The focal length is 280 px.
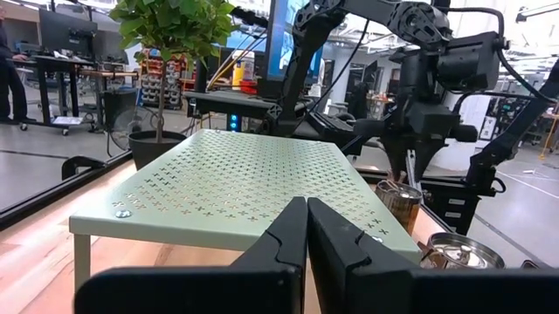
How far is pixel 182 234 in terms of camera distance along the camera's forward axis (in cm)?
18.5

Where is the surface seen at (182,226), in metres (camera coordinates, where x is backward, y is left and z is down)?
(-0.186, 0.066, 0.044)

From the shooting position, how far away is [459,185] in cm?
81.8

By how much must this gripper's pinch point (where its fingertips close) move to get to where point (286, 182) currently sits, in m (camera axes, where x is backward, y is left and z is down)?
(-0.164, 0.006, 0.004)

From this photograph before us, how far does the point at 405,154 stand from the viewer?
48.3cm

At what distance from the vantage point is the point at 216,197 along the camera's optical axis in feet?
0.755

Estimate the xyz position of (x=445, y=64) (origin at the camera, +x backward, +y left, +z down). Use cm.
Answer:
(-40.9, -23.8, -13.9)

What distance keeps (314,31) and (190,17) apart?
263 millimetres

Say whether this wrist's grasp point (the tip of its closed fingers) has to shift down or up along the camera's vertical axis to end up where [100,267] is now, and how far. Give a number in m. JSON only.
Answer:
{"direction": "down", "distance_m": 0.109}

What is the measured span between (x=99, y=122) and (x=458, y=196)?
3.944 m

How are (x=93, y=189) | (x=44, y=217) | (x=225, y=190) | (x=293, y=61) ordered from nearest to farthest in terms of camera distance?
(x=225, y=190) → (x=44, y=217) → (x=93, y=189) → (x=293, y=61)

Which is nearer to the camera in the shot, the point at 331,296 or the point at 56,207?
the point at 331,296

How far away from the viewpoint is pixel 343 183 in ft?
0.932

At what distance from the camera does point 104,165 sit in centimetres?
59.7

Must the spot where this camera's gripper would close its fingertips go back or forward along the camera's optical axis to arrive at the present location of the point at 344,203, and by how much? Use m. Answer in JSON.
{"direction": "forward", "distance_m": 0.134}

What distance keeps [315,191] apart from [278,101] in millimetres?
486

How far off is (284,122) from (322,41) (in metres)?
0.214

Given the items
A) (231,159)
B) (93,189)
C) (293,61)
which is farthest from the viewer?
(293,61)

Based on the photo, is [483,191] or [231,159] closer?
[231,159]

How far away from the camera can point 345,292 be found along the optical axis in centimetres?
6.3

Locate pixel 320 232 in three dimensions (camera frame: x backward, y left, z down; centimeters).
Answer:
(-8.1, -1.1, 2.1)

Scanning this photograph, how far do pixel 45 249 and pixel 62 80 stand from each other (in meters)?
4.105

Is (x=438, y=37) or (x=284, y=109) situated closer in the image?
(x=438, y=37)

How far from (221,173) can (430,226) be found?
1.510 ft

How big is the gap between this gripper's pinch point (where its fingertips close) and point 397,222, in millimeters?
137

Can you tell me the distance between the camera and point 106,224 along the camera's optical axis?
179mm

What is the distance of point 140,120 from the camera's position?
350.6 cm
